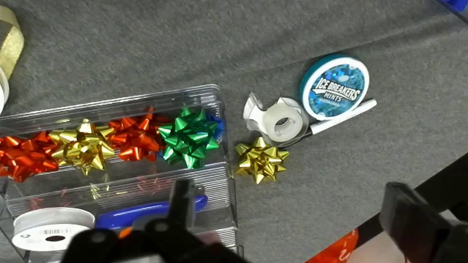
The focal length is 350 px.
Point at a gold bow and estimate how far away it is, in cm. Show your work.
Pixel: (261, 161)
Edges: (235, 149), (282, 171)
Size in pixels = √((282 − 235)² + (171 − 149)²) = 52 px
Real size ≈ 6.6 cm
Depth = focal length × real size ÷ size in pixels = 350 × 6.6 ÷ 52 = 44.4 cm
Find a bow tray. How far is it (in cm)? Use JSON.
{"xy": [110, 102], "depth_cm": 37.3}
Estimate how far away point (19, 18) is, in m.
0.310
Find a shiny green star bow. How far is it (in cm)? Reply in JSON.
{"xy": [189, 136], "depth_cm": 37.1}
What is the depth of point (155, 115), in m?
0.385
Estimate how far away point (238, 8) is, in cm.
34.2
